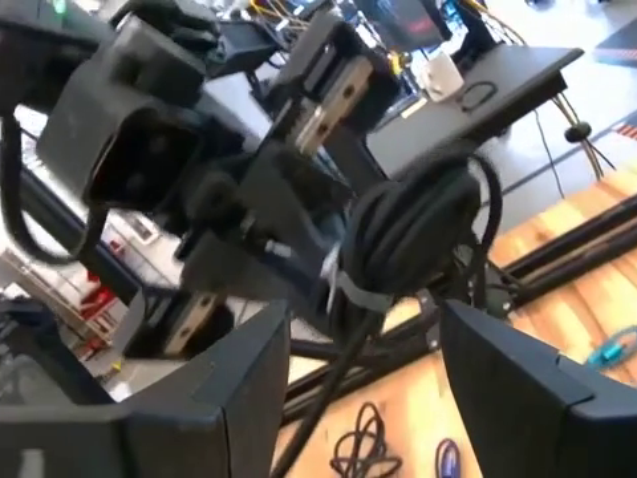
Give the depth of the spot at pixel (x=441, y=173) relative to the camera. (Unit: centimetres) Number only. 12.3
Would the spot at pixel (x=36, y=101) be farther from the viewpoint than the spot at pixel (x=522, y=441)? Yes.
Give me the depth of the spot at pixel (x=57, y=432). (Unit: centimetres) Number only. 3.6
How far off is the spot at pixel (x=572, y=93) from whoever took this picture in centimetres? Number only. 308.8
